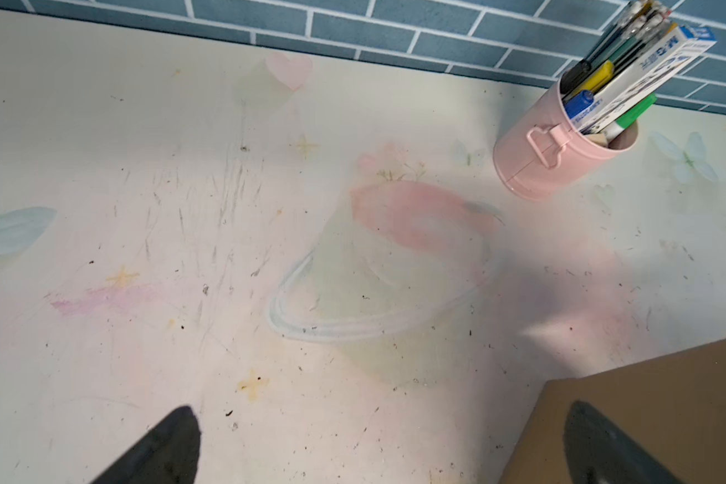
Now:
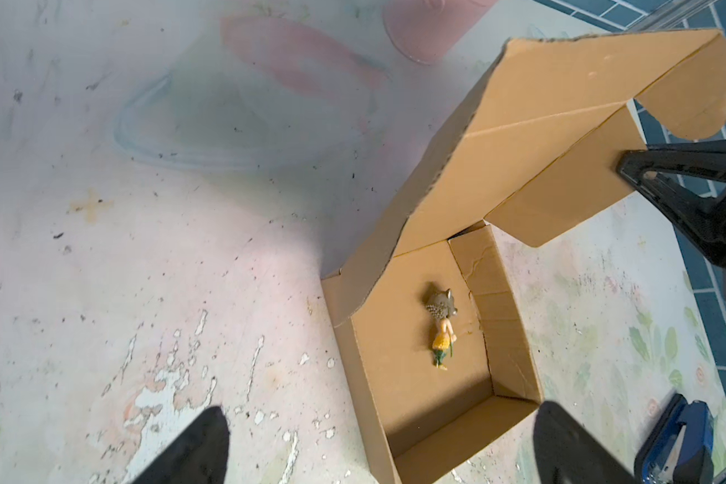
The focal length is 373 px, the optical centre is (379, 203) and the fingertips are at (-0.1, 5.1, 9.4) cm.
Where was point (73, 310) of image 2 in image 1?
out of view
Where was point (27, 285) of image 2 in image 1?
[206, 460]
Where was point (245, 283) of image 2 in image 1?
[373, 455]
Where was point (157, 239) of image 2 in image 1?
[301, 413]
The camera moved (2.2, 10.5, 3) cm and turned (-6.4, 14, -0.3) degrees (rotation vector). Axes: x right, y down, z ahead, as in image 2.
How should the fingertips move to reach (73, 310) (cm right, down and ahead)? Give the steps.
Same point in image 1: out of view, so can't triangulate
Depth by eye: about 24.5 cm
Right of the camera: about -20.0 cm
Down from the camera: about 6.4 cm
From the fingertips = (right, down, depth) - fingertips = (-20.0, 6.4, 24.5) - (-0.1, 5.1, 9.4) = (-19.9, 1.3, 15.1) cm
Would the fingertips close on that exact spot? no
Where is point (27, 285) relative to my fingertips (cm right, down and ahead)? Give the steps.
Same point in image 1: (206, 460)
Lens distortion: small, but non-square pixels can throw off triangulation
Depth by eye: about 23.7 cm
Right of the camera: about -22.3 cm
Down from the camera: about 4.7 cm
From the fingertips = (right, down, depth) - fingertips = (-22.3, 4.7, 23.7) - (-0.1, 5.1, 9.4) = (-22.2, -0.4, 14.3) cm
Would the fingertips close on that exact spot? no
